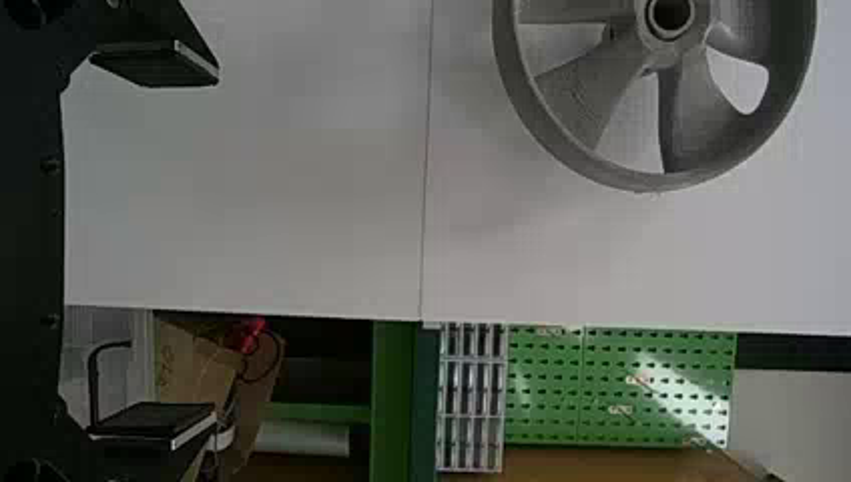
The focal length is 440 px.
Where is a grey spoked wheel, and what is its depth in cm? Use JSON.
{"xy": [661, 35], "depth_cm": 35.4}
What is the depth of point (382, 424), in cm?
62.4
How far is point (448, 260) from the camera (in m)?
0.482
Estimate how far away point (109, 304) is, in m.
0.482
